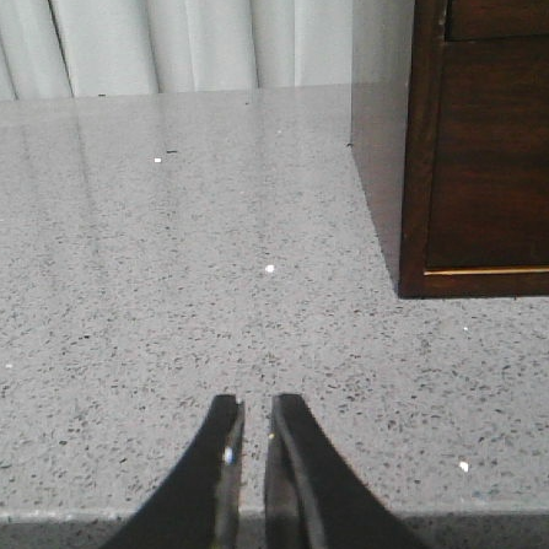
### Move the end effector until it points at the drawer at <478, 16> — how far in each direction, sideways and vertical?
right: 86 mm; up: 79 mm

### Along the line the hand is pointing, how far ahead of the fingertips does the drawer at <478, 16> lie?
about 149 mm

